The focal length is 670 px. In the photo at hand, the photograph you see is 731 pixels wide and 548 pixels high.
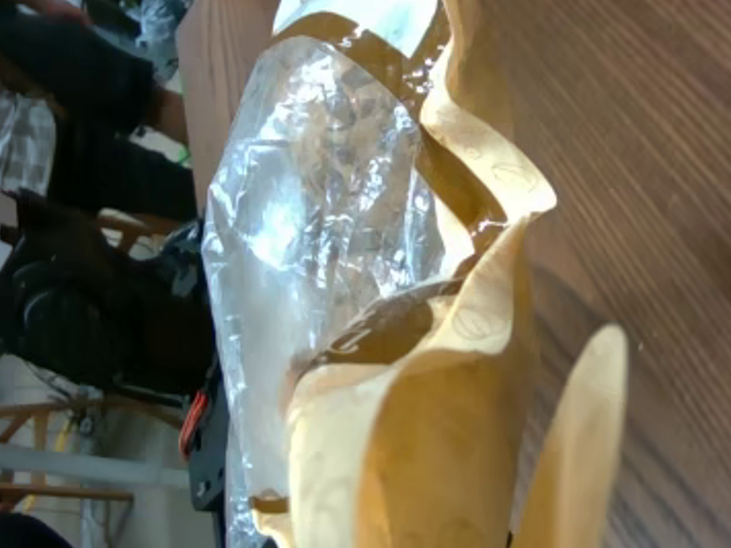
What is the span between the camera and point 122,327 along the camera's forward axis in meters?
0.366

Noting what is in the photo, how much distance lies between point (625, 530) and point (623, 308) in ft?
0.267

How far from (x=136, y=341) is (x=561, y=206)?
24.2 centimetres

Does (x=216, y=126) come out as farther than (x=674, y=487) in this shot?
Yes

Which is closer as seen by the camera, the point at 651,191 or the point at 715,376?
the point at 715,376

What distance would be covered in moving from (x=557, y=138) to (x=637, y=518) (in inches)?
6.72

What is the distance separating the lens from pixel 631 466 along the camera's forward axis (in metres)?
0.229

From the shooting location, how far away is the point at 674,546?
209 mm

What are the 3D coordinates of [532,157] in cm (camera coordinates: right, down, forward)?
(8.0, -5.6, 31.6)

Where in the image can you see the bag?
(366,337)

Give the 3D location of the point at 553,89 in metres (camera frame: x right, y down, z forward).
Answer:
(0.091, -0.089, 0.319)

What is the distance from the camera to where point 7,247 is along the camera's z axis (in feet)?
1.002

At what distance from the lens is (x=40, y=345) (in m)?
0.345

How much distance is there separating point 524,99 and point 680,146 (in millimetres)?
96

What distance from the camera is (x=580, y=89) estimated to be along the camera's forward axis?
0.306 meters

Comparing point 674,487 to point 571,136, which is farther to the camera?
point 571,136

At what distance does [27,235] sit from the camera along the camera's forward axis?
1.060 ft

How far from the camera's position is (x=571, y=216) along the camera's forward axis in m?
0.286
